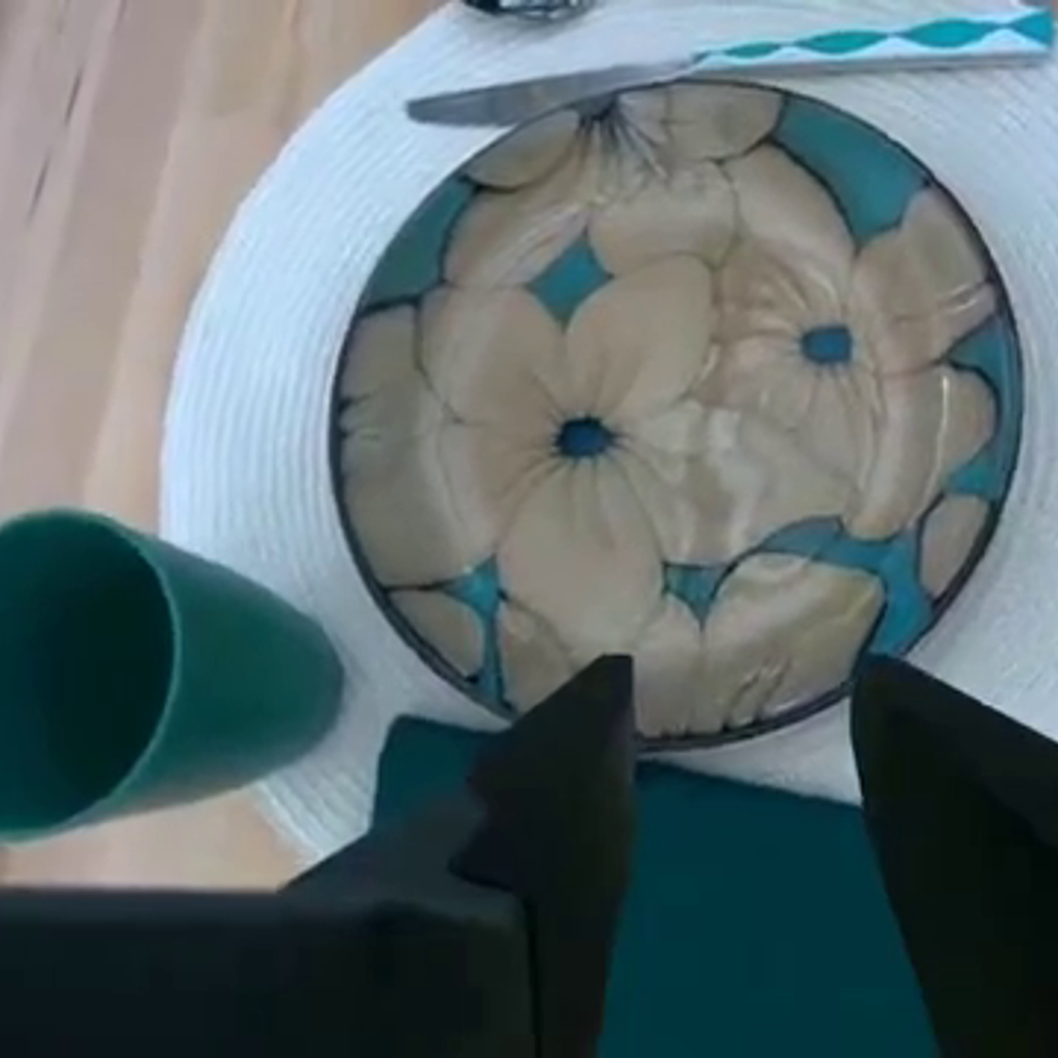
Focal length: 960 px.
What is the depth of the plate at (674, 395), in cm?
30.2
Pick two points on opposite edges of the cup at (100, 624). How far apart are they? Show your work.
Actual size ≈ 7.4 cm
Opposite edges: (73, 513), (145, 809)
Size in the image = √((145 − 73)² + (809 − 513)²) = 305 px
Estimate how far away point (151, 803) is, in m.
0.229
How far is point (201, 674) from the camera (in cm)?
22.8
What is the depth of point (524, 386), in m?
0.315
